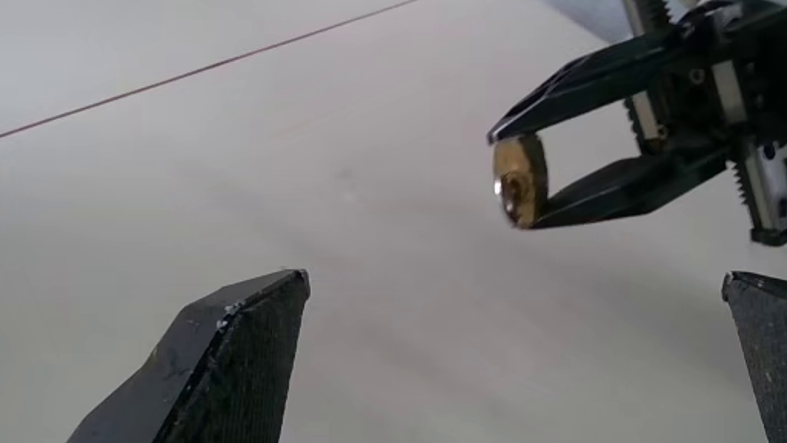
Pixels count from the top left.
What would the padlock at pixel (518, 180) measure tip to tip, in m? 0.026
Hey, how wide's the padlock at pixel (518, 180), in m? 0.015
